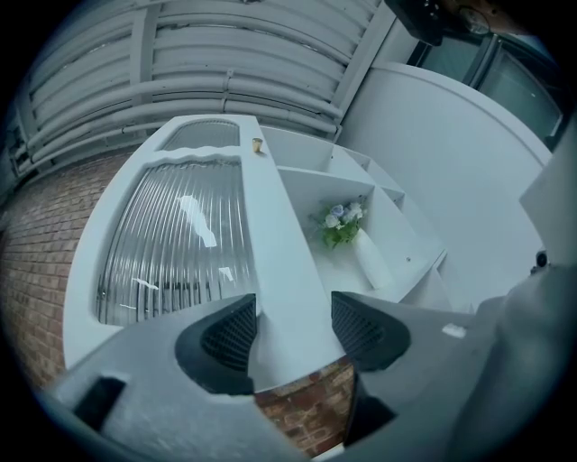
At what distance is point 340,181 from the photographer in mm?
374

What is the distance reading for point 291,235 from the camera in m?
0.120

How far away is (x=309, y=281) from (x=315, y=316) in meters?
0.027

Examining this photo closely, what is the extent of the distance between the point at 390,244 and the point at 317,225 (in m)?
0.261

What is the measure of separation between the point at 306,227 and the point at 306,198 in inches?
6.11

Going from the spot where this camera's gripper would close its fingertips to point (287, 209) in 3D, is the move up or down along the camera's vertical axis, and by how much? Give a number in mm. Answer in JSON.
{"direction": "up", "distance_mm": 73}

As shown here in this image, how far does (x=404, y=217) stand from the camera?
0.368 meters

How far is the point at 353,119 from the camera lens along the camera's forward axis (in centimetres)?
107.5

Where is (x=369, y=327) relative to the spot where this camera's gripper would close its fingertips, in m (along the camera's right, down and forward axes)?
(0.030, -0.006, -0.058)

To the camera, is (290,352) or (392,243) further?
(392,243)

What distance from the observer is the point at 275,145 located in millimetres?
513

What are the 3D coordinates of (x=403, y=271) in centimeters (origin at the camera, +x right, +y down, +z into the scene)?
(35.2, 13.1, 34.4)

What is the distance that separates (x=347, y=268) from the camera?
0.469 meters

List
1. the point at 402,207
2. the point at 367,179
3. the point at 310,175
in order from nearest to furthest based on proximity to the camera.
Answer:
1. the point at 310,175
2. the point at 367,179
3. the point at 402,207

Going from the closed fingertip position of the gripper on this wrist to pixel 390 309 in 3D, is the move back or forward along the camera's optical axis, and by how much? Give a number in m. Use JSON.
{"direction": "back", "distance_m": 0.060}

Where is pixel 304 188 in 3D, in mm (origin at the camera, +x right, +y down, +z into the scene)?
(36, -111, 354)

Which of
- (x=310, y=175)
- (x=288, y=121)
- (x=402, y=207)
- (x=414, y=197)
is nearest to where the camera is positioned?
(x=310, y=175)

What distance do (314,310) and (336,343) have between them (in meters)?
0.030

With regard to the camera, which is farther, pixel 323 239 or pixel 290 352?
pixel 323 239

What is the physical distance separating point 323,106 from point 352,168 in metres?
0.798

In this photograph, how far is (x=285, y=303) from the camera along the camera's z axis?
0.095m

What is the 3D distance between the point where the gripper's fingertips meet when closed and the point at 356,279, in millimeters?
429

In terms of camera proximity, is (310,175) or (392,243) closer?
(310,175)

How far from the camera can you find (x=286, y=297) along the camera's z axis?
0.318 ft

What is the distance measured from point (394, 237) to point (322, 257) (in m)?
0.257

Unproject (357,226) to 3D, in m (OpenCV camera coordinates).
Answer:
(0.216, -0.008, 0.415)

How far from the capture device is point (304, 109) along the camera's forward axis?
2.963ft
